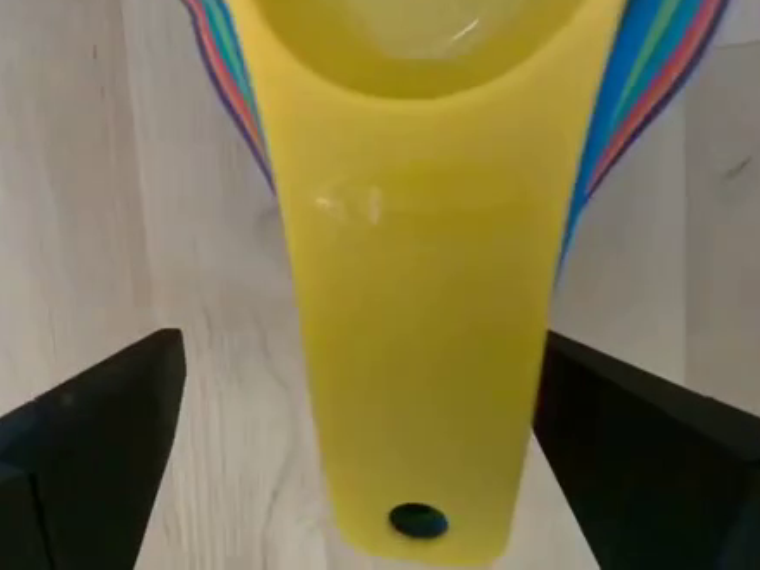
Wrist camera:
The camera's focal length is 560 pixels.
<question>What's the depth to the yellow measuring cup? (in inches)</question>
<answer>2.4 inches.</answer>
